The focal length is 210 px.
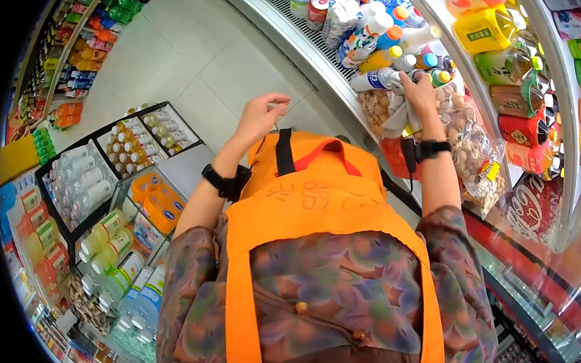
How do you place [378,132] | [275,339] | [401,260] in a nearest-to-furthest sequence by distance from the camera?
[275,339], [401,260], [378,132]

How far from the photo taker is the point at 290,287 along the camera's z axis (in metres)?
0.15

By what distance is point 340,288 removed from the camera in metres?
0.14

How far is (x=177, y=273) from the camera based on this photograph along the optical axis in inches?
9.24

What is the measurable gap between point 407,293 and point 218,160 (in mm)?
327

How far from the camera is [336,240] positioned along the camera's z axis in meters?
0.20

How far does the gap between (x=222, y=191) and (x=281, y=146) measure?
0.15 meters

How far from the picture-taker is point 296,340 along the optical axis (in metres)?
0.12

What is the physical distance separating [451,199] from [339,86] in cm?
48.0

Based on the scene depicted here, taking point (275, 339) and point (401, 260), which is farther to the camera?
point (401, 260)

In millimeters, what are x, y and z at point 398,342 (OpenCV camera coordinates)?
(75, 124, 111)

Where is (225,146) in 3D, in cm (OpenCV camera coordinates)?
(-11.3, -6.0, 35.3)

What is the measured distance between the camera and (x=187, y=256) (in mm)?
262

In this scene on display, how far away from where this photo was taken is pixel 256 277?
0.582 feet

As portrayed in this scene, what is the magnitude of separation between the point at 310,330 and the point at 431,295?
117 mm

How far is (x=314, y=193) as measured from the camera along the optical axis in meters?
0.27

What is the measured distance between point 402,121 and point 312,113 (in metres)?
0.77

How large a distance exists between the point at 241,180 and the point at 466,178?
0.56 m

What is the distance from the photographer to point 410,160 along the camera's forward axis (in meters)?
0.36

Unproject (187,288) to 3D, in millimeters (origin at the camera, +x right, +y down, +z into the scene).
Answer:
(-116, 114, 191)

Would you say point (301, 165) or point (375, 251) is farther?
point (301, 165)

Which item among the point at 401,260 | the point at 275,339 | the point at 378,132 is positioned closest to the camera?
the point at 275,339

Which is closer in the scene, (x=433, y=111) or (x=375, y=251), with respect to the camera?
(x=375, y=251)
